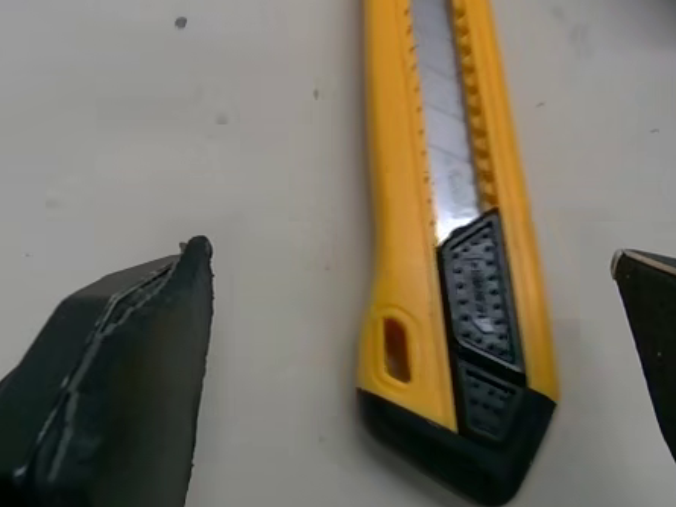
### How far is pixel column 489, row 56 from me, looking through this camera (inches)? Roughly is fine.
5in

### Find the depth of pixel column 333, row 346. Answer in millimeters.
111mm

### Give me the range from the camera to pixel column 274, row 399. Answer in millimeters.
108mm

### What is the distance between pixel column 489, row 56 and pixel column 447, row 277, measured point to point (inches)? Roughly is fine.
2in

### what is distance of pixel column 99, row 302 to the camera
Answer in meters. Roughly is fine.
0.07m

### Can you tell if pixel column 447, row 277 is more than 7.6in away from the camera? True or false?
false

